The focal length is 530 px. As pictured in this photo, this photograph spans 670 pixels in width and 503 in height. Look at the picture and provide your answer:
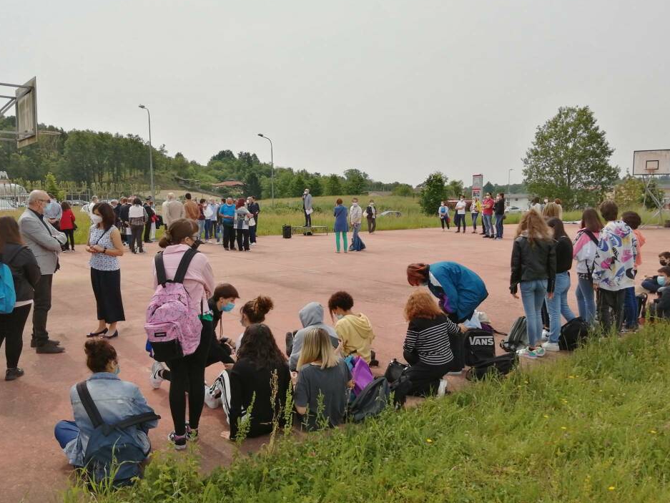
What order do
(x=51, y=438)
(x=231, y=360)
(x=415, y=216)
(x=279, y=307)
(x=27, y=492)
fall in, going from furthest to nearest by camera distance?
(x=415, y=216) → (x=279, y=307) → (x=231, y=360) → (x=51, y=438) → (x=27, y=492)

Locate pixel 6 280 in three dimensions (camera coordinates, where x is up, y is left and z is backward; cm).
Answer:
(-27, 309, -498)

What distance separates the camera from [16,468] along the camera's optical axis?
3580mm

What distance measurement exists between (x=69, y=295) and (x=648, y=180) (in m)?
33.9

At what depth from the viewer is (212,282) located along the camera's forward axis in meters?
4.02

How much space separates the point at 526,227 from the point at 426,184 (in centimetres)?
3407

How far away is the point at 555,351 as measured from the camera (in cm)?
622

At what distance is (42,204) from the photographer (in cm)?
625

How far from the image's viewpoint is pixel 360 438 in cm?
380

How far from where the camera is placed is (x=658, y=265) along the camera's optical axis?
506 inches

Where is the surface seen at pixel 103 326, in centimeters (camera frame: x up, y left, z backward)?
(-95, 294, -672)

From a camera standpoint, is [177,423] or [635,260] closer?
[177,423]

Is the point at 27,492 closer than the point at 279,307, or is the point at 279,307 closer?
the point at 27,492

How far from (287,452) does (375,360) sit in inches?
88.7

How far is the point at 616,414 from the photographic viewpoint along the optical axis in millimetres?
4152

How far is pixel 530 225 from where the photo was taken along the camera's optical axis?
5788 millimetres

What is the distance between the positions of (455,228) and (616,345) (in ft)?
73.9

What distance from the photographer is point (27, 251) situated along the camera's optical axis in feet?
17.4

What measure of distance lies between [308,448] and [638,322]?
18.3ft

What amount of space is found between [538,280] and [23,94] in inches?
638

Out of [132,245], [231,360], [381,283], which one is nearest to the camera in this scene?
[231,360]

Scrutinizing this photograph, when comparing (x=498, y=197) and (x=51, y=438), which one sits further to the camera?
(x=498, y=197)

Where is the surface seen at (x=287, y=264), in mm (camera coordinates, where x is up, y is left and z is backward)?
(-331, 1206, -13515)
